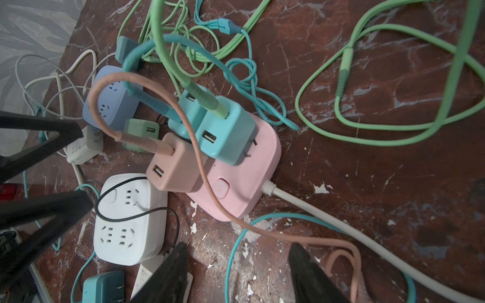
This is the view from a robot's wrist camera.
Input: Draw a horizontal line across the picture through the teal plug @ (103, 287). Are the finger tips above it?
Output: yes
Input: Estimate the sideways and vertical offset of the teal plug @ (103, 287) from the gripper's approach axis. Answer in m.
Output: left 0.156 m; down 0.139 m
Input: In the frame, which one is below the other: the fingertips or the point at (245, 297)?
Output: the point at (245, 297)
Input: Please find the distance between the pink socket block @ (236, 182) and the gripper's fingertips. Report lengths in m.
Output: about 0.066 m
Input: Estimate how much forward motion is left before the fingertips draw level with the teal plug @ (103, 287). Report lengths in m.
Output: about 0.054 m
